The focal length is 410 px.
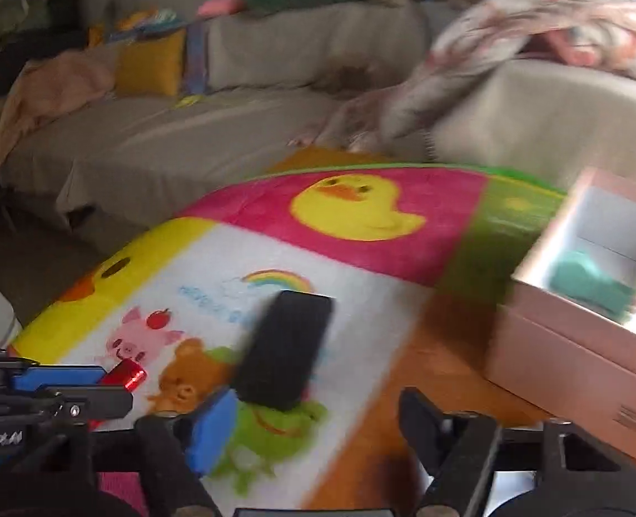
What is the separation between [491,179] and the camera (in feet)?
1.32

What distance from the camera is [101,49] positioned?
1633 millimetres

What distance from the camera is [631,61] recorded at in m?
0.32

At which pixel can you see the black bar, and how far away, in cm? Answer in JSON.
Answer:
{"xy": [285, 347], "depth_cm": 22.9}

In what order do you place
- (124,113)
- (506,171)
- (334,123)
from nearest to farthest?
1. (506,171)
2. (334,123)
3. (124,113)

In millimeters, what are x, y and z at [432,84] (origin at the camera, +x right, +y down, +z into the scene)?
(140, -217, 469)

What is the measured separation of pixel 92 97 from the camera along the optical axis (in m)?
1.54

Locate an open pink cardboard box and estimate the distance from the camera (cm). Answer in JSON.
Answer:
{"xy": [615, 372], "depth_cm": 14.1}

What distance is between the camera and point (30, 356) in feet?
0.78

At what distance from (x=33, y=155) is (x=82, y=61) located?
0.77 metres

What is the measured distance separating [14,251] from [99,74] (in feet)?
2.89

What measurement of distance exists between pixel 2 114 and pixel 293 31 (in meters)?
1.38

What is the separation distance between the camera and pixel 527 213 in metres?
0.34

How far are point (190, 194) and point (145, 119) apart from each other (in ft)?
1.71

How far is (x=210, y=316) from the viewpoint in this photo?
10.18 inches

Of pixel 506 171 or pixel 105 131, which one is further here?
pixel 105 131

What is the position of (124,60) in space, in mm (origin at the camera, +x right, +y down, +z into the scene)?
(-784, -831, 1438)

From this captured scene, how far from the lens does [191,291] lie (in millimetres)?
280

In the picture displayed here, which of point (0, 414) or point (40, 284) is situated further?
point (40, 284)
